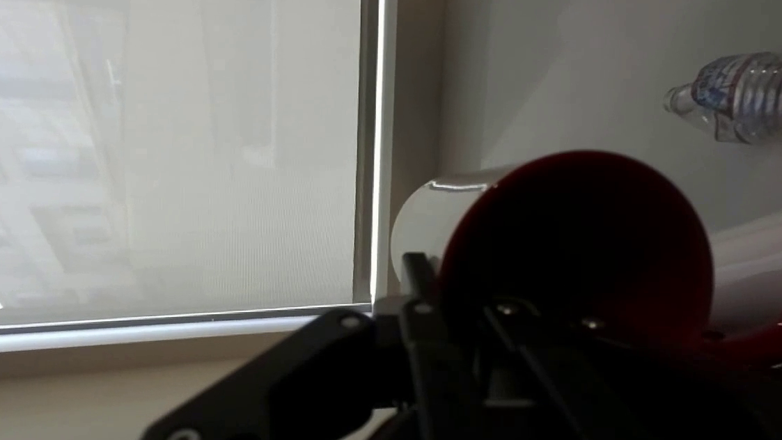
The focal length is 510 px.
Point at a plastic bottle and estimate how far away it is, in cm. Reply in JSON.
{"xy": [728, 101], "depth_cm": 42.3}
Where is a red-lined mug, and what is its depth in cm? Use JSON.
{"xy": [616, 276], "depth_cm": 18.5}
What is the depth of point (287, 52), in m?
1.063
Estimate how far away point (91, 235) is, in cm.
112.9
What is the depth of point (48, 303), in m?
1.178
